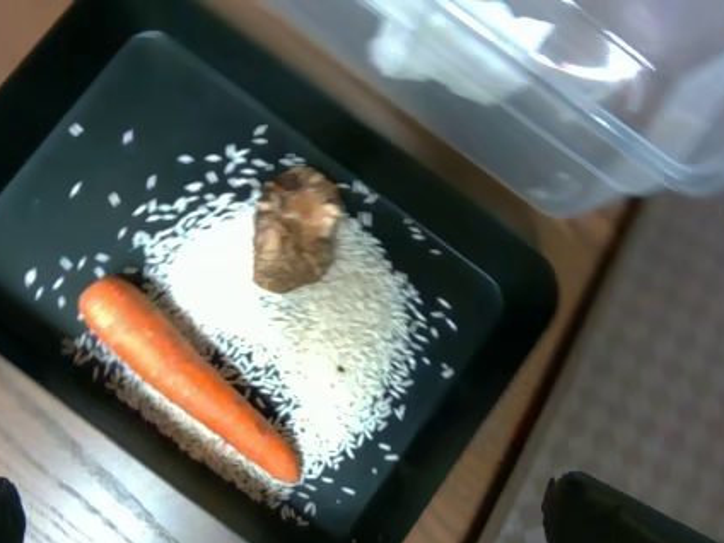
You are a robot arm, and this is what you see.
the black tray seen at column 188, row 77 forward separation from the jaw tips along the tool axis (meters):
0.25
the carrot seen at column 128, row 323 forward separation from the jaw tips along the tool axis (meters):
0.15
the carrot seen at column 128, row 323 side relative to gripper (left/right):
left
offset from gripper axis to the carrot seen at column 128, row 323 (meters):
left by 0.07, then down by 0.05
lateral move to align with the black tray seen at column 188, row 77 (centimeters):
left by 5
